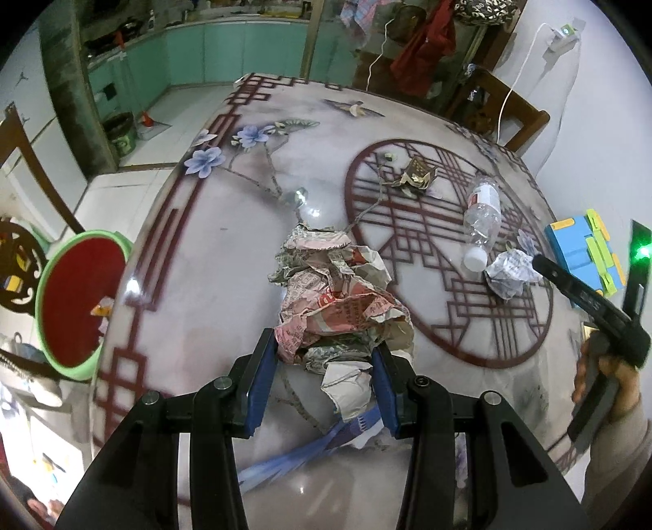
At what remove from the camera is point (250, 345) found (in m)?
0.201

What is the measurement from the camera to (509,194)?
0.433 metres

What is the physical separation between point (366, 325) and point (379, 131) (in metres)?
0.428

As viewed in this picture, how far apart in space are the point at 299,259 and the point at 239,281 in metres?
0.124

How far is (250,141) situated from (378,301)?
0.331 m

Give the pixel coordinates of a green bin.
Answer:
[82, 298]

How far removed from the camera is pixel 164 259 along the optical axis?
8.68 inches

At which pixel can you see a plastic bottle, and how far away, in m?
(483, 216), 0.286 m

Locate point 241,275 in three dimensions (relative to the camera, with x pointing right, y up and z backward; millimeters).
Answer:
(-76, -7, -230)

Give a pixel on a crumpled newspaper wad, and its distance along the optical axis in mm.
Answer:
[340, 302], 101 mm

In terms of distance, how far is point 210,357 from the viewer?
0.189 m

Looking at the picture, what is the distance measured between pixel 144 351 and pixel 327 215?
9.48 inches

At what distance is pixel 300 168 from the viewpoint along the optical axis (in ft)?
1.035

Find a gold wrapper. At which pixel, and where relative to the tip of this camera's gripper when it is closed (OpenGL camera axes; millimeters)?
(418, 173), offset (148, 179, -212)

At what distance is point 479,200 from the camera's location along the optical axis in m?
0.293

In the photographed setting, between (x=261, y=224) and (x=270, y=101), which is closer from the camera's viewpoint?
(x=261, y=224)

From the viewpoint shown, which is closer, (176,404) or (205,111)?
(176,404)

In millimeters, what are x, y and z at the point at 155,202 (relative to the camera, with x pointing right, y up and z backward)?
(-203, 81, -251)

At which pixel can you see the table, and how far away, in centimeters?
[212,261], 23.0 centimeters

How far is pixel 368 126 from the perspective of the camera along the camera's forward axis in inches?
16.27

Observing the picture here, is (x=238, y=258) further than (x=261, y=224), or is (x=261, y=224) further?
(x=261, y=224)

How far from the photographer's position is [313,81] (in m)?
0.494
